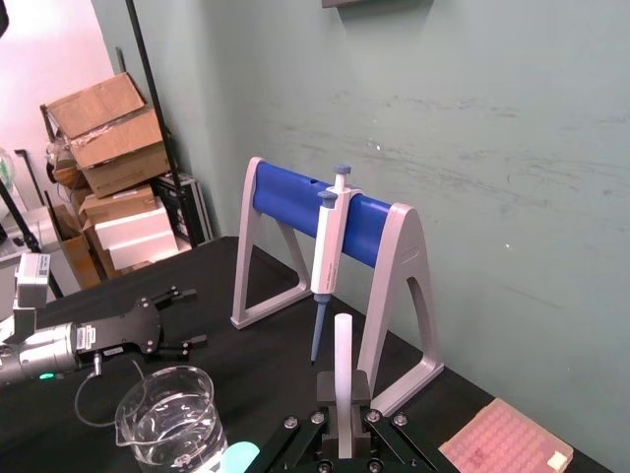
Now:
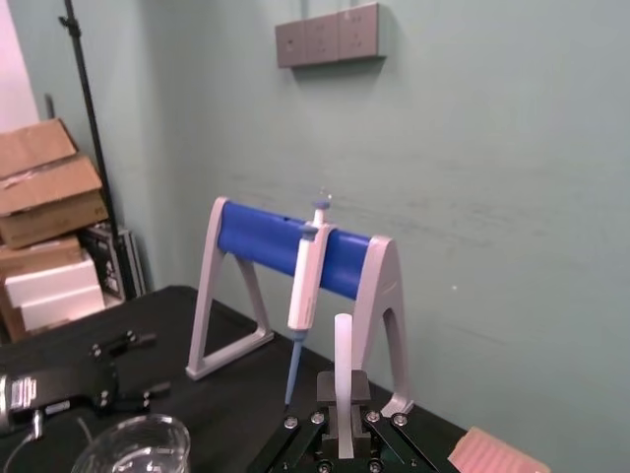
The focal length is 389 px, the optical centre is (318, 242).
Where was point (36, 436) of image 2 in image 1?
[97, 374]
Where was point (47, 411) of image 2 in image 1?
[105, 353]
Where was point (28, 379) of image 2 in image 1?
[89, 327]
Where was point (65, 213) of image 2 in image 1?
[139, 164]
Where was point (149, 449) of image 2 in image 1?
[180, 395]
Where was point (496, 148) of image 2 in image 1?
[563, 91]
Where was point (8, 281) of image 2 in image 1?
[97, 226]
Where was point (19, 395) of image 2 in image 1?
[82, 340]
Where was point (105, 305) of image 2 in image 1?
[178, 250]
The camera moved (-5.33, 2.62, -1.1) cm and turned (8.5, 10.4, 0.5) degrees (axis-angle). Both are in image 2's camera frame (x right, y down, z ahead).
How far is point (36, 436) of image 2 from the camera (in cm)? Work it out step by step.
Match in image 1: (97, 374)
Lens distortion: small
Without the rotation = (97, 374) rotated by (-8.5, -10.4, -0.5) degrees = (-28, 470)
Parallax in x = -28 - 36 = -64 px
Pixels from centre = -28 - 318 = -346 px
Depth = (focal length · move right - pixels from centre · move ahead) / parallax = (389 · (-5.33) - (-346) · (-1.1)) / (-64) = (-2073.37 - 380.6) / (-64) = -2453.97 / (-64) = 38.3 cm
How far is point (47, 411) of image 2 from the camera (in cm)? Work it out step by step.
Match in image 1: (105, 353)
Lens distortion: small
Without the rotation = (105, 353) rotated by (-8.5, -10.4, -0.5) degrees = (-15, 442)
Parallax in x = -15 - 47 = -62 px
Pixels from centre = -15 - 318 = -333 px
Depth = (focal length · move right - pixels from centre · move ahead) / parallax = (389 · (-5.33) - (-333) · (-1.1)) / (-62) = (-2073.37 - 366.3) / (-62) = -2439.67 / (-62) = 39.3 cm
